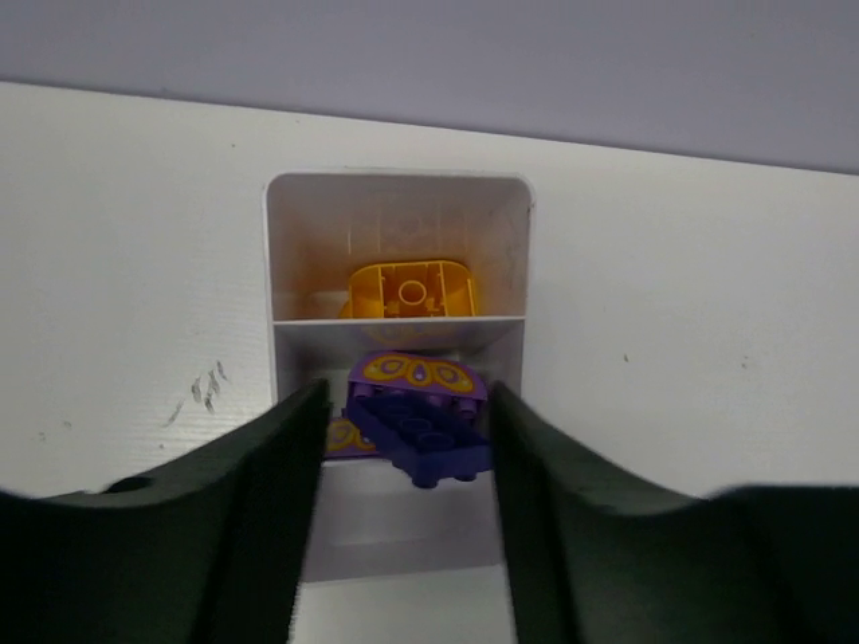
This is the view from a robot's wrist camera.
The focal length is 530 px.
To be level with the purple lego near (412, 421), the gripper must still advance 10 millimeters.
